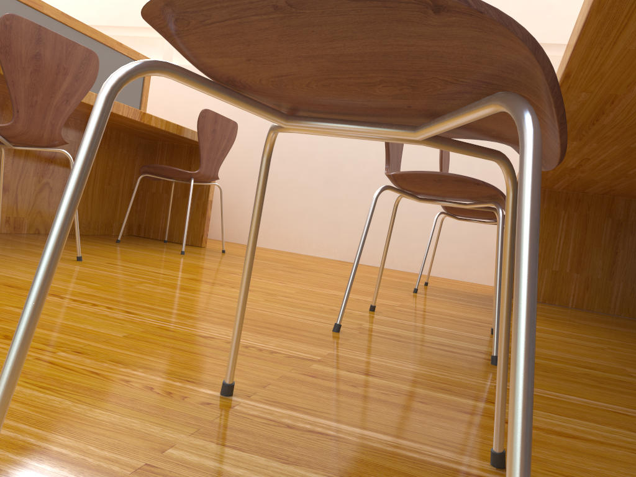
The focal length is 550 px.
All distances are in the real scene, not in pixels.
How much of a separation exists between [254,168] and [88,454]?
11.0ft

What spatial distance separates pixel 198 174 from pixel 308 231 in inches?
46.5

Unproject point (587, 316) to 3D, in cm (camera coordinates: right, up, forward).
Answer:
(118, -34, 241)

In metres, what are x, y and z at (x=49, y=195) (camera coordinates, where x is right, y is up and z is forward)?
(-1.24, 0.20, 2.55)

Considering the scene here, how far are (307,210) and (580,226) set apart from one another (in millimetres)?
1689

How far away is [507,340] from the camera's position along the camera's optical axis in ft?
2.04

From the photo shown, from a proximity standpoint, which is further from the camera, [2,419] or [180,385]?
[180,385]

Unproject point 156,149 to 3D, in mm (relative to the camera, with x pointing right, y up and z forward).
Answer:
(-926, 510, 3153)

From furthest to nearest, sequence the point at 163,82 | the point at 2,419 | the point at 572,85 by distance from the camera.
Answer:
the point at 163,82
the point at 572,85
the point at 2,419

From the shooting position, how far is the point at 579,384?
113 cm

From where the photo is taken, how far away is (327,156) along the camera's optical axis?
3.65m

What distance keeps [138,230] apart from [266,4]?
3029 mm

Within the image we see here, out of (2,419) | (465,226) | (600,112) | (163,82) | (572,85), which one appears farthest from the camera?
(163,82)

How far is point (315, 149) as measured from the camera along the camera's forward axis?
3.67 meters

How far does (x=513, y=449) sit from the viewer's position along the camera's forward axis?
28cm

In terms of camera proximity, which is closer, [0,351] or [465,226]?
[0,351]

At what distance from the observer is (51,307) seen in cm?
113

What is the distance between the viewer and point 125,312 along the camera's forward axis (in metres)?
1.18

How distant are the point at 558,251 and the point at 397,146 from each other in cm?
155

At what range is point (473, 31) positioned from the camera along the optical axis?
1.02ft

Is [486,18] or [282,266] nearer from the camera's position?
[486,18]

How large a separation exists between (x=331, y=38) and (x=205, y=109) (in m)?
2.32

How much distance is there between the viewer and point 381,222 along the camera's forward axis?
353 centimetres
